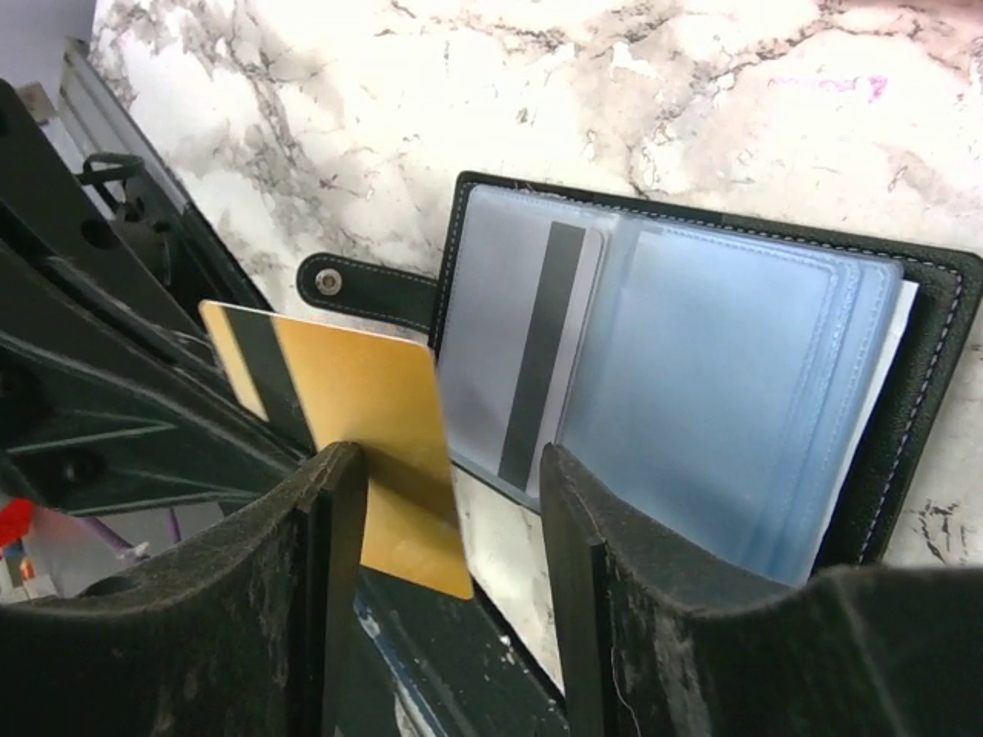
Tell me if the fingertips are on the left or right side of the card holder at pixel (946, 272) as seen in the image.
left
For reaching the yellowish card at pixel (337, 383), does the card holder at pixel (946, 272) go up or down in the picture?
down
hey, in this photo is the yellowish card at pixel (337, 383) on the left or right side of the card holder at pixel (946, 272)?
left
